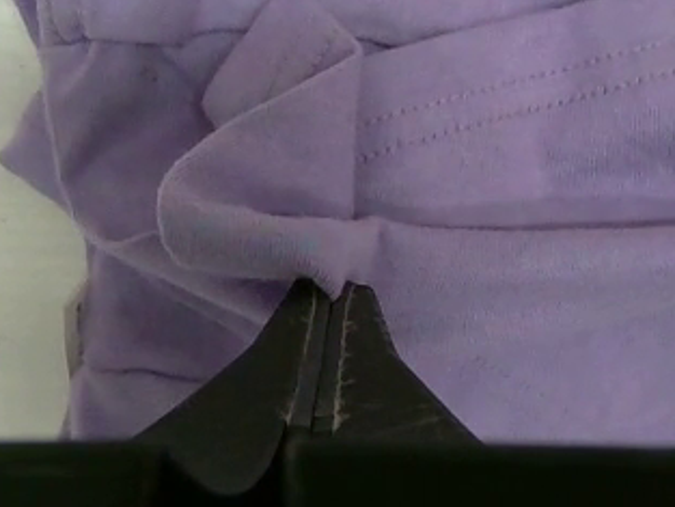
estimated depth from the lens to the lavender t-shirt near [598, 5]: 18 cm
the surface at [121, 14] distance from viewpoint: 17 cm
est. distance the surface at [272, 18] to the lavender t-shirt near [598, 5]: 7 cm
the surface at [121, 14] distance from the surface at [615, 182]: 11 cm
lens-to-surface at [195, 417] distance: 9 cm
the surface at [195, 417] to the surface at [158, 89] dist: 11 cm
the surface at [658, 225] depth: 19 cm
